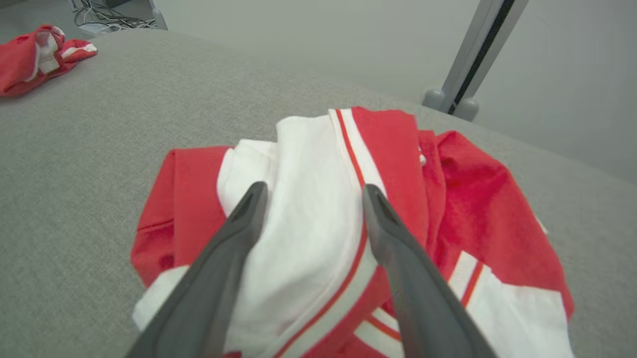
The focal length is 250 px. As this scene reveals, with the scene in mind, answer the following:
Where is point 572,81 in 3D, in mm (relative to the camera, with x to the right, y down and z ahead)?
(422, -157, 382)

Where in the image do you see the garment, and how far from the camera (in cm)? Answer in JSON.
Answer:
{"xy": [462, 199], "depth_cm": 17.2}

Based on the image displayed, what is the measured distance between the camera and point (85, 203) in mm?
178

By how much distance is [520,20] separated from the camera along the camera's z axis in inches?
14.59

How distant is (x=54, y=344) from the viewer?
125 millimetres

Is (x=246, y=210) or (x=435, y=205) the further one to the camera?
(x=435, y=205)

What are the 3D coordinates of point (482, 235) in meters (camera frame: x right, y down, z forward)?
(0.106, 0.038, 0.154)

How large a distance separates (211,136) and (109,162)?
0.086 meters

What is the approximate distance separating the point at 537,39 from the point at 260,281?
1.765ft

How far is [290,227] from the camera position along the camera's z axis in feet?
0.302

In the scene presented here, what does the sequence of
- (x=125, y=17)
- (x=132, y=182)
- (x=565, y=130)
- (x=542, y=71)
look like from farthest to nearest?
(x=125, y=17), (x=565, y=130), (x=542, y=71), (x=132, y=182)

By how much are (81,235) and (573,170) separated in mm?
417

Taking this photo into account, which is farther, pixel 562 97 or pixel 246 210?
pixel 562 97

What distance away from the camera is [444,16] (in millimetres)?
419

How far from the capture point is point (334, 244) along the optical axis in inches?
3.58

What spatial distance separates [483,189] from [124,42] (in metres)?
0.532

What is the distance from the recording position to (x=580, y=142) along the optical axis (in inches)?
16.92

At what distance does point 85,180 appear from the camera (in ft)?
0.628
